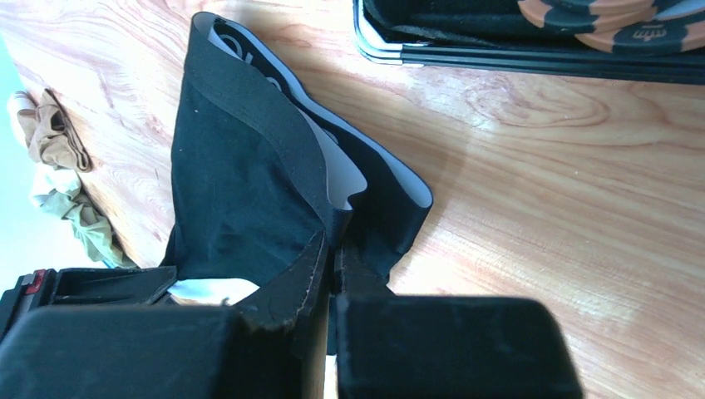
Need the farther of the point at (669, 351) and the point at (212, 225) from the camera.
The point at (212, 225).
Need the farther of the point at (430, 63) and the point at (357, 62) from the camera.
The point at (357, 62).
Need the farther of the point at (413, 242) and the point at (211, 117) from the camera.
The point at (211, 117).
